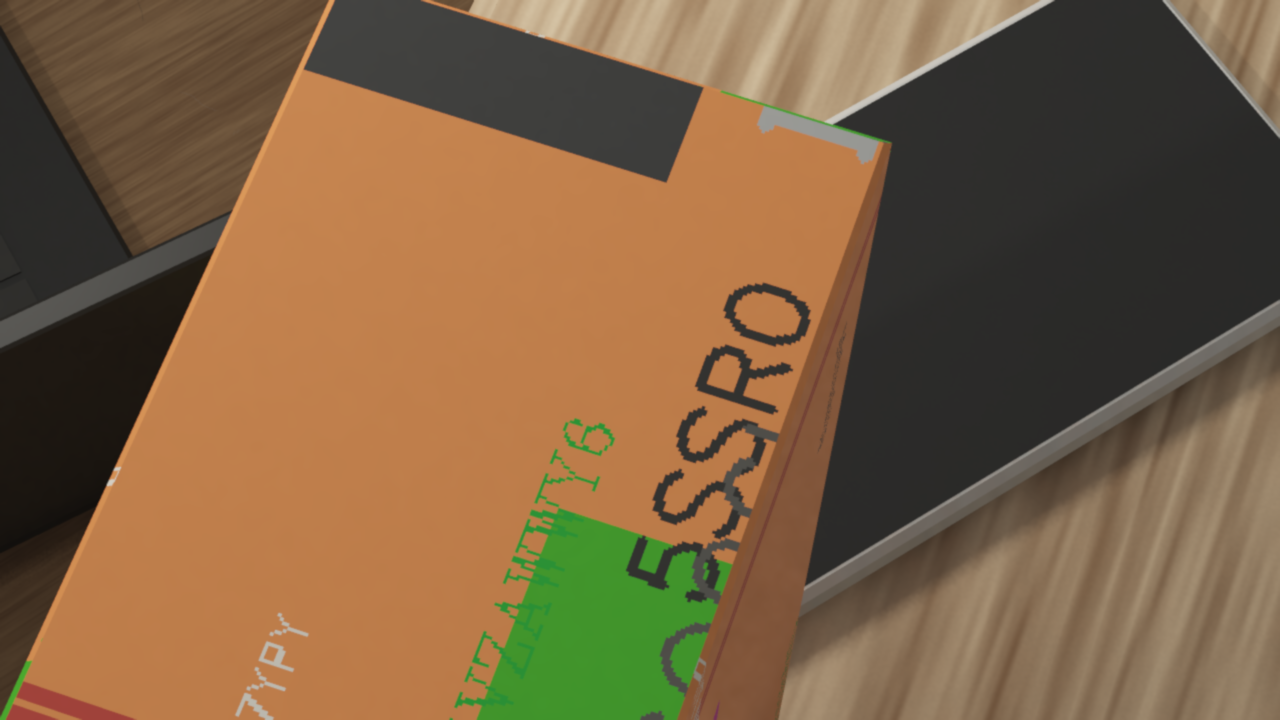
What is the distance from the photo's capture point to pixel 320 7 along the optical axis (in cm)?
111.0

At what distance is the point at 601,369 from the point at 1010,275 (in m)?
0.225

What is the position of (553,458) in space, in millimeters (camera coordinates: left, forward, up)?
(9, 359, -10)

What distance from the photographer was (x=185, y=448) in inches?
14.10

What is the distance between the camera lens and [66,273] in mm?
1048

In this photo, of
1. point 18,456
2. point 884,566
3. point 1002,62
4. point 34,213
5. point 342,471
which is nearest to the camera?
point 342,471

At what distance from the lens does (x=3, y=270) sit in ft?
3.434

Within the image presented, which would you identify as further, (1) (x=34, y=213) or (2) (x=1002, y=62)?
(1) (x=34, y=213)

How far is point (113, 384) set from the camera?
2.958 feet

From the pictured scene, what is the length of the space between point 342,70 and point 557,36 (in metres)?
0.229

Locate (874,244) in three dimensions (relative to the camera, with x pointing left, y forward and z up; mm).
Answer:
(-40, 580, 20)

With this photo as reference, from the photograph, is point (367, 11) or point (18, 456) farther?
point (18, 456)

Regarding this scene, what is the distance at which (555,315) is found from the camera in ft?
1.203

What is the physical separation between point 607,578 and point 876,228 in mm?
237

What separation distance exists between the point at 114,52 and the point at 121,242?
0.078m

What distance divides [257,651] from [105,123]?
0.758 metres

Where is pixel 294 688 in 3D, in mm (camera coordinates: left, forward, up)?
(35, 346, -34)

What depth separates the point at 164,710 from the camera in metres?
0.345

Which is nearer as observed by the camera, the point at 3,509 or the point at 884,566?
the point at 884,566

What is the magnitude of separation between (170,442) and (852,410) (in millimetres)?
224

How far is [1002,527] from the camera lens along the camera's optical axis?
56.6 centimetres

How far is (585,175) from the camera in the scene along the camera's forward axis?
375mm

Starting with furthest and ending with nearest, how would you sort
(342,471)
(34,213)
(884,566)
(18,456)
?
(34,213), (18,456), (884,566), (342,471)
